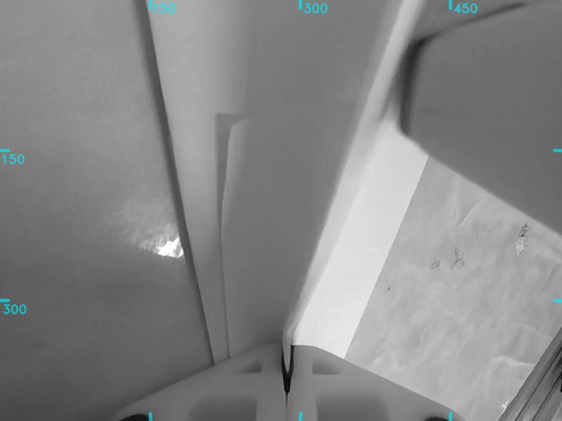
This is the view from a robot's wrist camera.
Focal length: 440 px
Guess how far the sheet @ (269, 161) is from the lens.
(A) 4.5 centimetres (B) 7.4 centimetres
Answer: (B) 7.4 centimetres
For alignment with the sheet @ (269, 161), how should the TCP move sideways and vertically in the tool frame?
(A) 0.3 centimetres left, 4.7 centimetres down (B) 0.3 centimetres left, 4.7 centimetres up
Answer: (B) 0.3 centimetres left, 4.7 centimetres up
